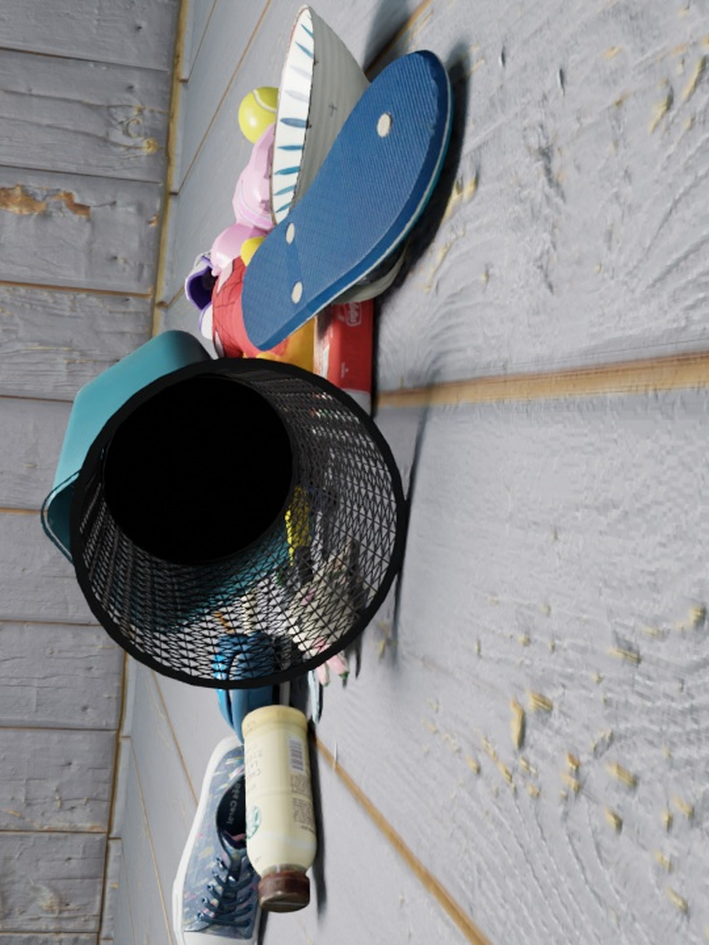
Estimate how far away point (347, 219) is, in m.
0.835
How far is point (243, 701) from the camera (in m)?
1.107
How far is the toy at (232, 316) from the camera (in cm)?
113.2
